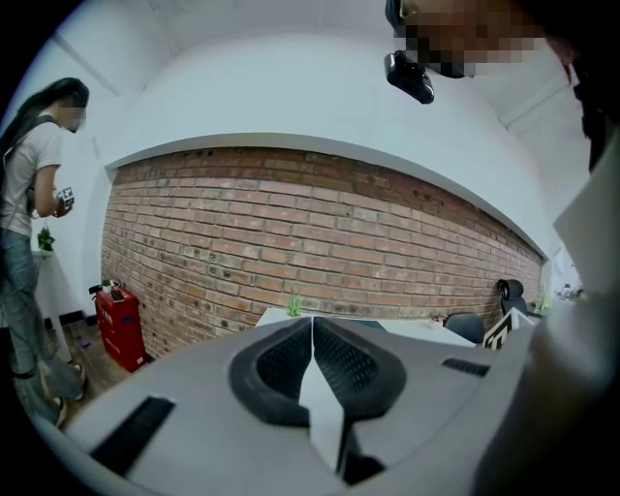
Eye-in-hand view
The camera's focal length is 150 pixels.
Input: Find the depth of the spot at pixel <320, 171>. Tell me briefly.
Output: From where the picture was taken, the spot at pixel <320, 171> is about 60 cm away.
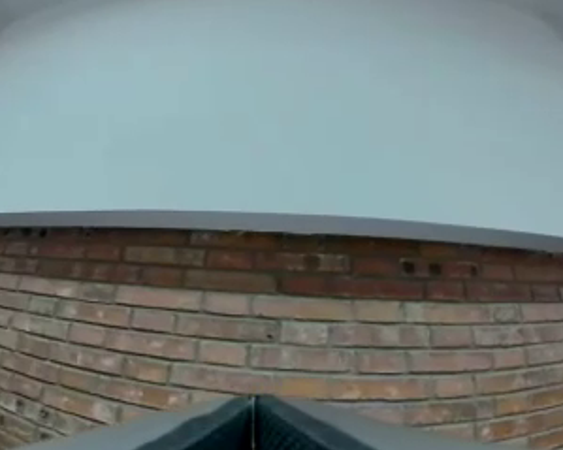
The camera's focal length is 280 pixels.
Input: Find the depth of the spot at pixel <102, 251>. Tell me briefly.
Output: From where the picture was taken, the spot at pixel <102, 251> is about 68 cm away.
